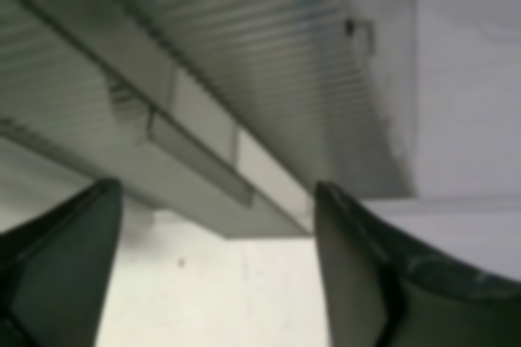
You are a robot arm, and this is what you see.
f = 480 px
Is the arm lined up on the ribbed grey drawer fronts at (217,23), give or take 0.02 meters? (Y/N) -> N.
